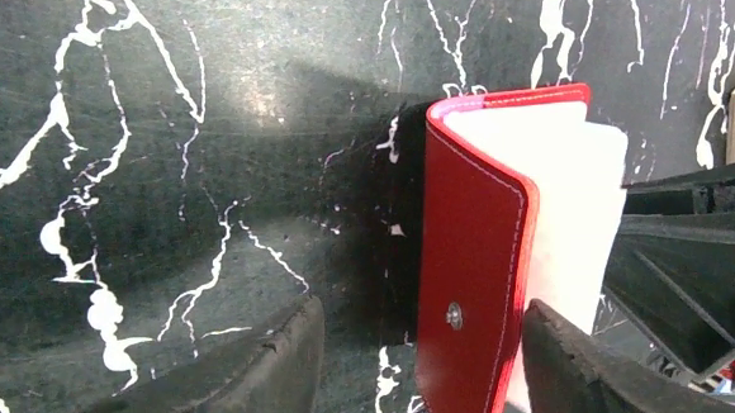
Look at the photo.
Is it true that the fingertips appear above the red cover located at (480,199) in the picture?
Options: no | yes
no
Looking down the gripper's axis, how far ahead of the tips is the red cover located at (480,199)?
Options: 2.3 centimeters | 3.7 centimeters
2.3 centimeters
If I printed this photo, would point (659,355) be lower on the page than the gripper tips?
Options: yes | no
yes
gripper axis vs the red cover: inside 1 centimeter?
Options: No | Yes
No
